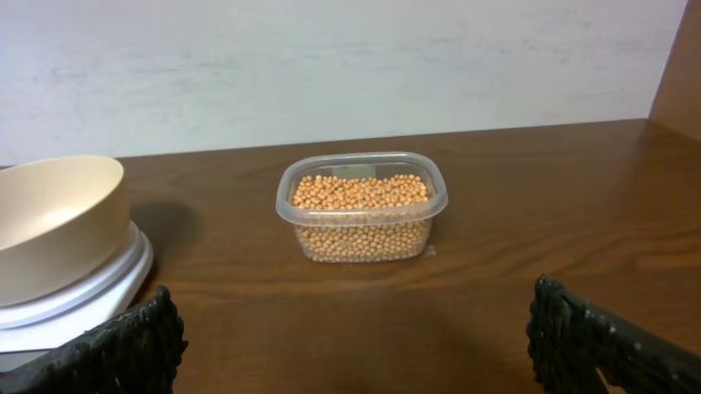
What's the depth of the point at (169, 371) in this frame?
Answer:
The point at (169, 371) sits about 3.6 in away.
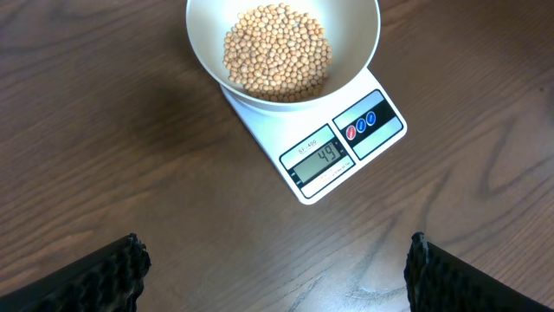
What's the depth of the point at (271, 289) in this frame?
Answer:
The point at (271, 289) sits about 11.5 in away.
